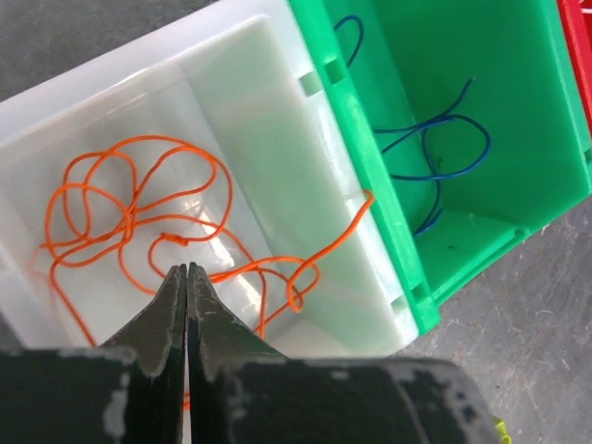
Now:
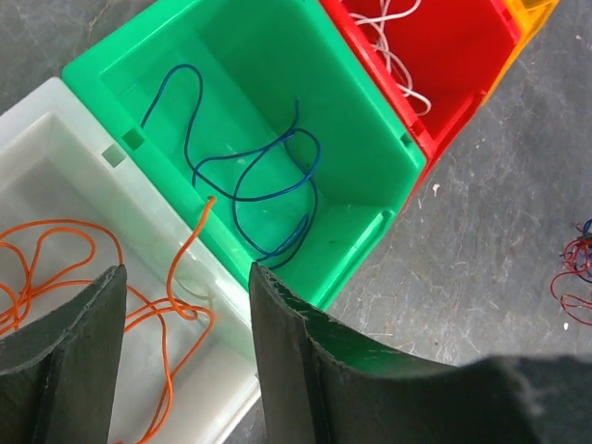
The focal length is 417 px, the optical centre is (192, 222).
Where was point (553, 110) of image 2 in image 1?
out of view
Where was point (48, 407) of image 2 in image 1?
on the gripper
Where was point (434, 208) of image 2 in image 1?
[537, 246]
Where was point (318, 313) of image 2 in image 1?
on the gripper
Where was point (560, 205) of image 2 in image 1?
out of view
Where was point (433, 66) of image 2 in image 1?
out of view
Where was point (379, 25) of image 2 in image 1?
hidden
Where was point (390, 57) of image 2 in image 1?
hidden
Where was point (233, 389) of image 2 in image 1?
hidden
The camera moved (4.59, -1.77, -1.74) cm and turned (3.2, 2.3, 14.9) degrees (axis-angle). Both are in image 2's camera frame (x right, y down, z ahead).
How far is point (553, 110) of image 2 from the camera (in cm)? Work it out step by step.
Same point in image 1: out of view, so can't triangulate
Depth by eye ≈ 39.5 cm
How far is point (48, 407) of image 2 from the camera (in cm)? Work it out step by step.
Same point in image 1: it moves with the camera, so can't triangulate
Depth by eye ≈ 6.7 cm
